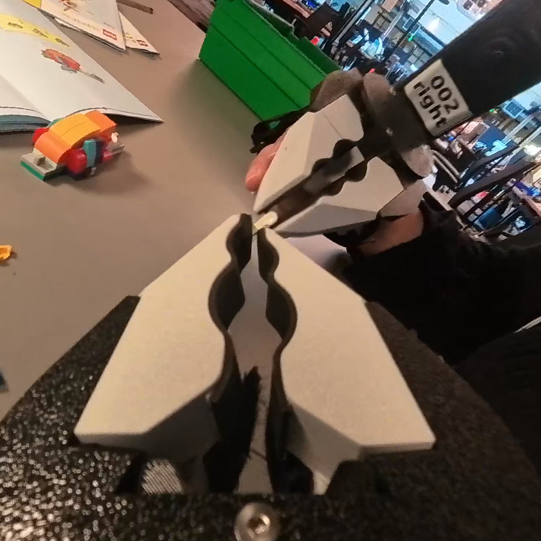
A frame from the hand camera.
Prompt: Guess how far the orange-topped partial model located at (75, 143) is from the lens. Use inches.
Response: 8.5 inches.

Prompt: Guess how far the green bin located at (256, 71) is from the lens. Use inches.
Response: 20.5 inches.

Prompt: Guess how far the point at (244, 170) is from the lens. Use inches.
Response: 15.3 inches.

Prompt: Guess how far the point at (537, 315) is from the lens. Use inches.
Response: 13.0 inches.

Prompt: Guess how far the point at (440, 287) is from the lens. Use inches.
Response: 13.5 inches.

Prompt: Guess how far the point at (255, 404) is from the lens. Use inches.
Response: 7.8 inches.

